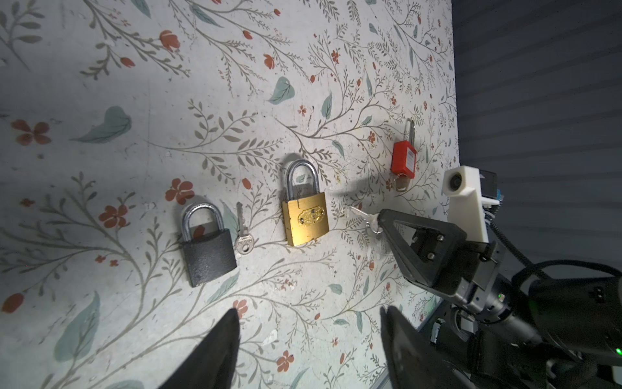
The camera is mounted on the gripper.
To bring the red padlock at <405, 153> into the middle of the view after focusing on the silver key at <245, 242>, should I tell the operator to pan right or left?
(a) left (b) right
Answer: (b)
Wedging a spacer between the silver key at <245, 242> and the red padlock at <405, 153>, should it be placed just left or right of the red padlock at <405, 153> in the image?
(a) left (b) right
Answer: (a)
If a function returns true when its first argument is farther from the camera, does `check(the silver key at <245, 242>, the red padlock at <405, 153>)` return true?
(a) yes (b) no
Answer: (b)
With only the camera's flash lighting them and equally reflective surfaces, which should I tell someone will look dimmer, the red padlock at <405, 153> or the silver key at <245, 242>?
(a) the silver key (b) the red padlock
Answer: (b)
